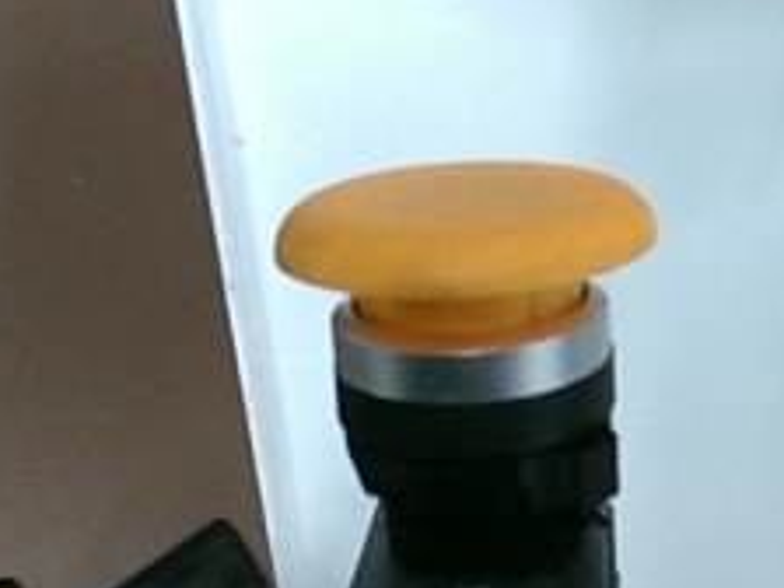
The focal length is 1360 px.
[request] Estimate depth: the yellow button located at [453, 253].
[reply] 130 mm
